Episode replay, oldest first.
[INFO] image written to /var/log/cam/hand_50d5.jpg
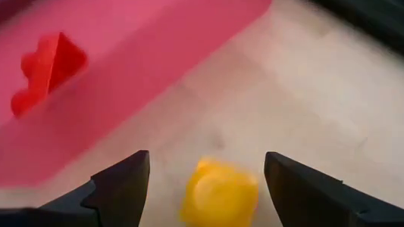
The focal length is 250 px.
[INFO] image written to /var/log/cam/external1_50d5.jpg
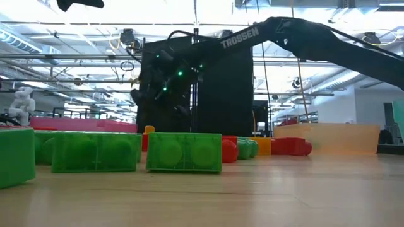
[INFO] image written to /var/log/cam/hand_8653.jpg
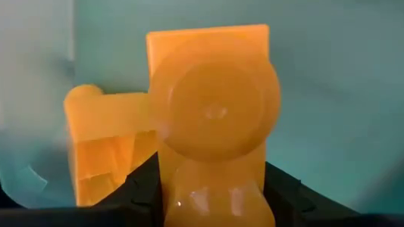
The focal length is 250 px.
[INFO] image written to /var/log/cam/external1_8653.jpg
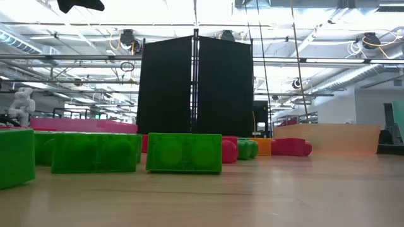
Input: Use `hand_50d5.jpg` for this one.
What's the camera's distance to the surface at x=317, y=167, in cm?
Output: around 14.4 centimetres
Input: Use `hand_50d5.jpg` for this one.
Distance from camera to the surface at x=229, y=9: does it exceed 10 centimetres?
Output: yes
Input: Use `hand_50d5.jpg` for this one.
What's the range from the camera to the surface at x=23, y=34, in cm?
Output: around 21.2 centimetres
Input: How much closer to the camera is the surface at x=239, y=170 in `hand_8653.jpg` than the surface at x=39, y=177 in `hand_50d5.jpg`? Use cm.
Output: 8.6 centimetres
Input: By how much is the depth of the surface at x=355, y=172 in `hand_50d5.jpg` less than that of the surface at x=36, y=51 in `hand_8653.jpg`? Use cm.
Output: 2.6 centimetres
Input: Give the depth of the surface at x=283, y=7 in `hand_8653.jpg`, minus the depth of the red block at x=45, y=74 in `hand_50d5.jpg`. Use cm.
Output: -2.5 centimetres
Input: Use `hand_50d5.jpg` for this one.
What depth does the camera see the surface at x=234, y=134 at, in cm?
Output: around 15.8 centimetres
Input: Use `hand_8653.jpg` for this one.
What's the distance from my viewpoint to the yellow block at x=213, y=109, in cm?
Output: around 5.7 centimetres
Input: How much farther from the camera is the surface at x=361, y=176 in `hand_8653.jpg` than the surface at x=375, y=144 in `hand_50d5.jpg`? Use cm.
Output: 5.2 centimetres
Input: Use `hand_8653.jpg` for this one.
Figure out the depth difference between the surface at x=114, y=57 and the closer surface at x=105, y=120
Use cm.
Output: around 3.1 centimetres
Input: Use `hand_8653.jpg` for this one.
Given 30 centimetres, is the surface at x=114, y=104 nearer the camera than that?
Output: yes
